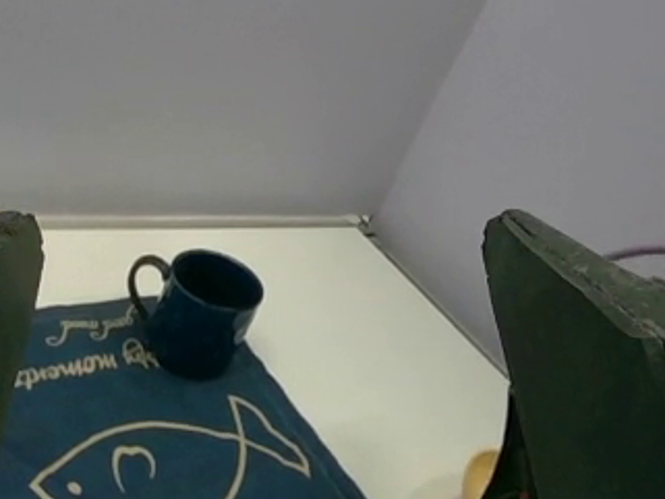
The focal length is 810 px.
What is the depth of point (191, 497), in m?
0.608
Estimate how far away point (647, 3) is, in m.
0.896
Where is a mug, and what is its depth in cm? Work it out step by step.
Location: (193, 330)
Edge pixels: (195, 251), (195, 377)
Apparent span = 377 - 251 = 126 px
Real span ≈ 11.4 cm
Depth = focal length · real span / apparent span = 810 · 11.4 / 126 = 73.3 cm
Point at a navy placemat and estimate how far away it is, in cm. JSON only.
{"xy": [152, 493], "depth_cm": 59.7}
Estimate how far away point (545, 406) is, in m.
0.119
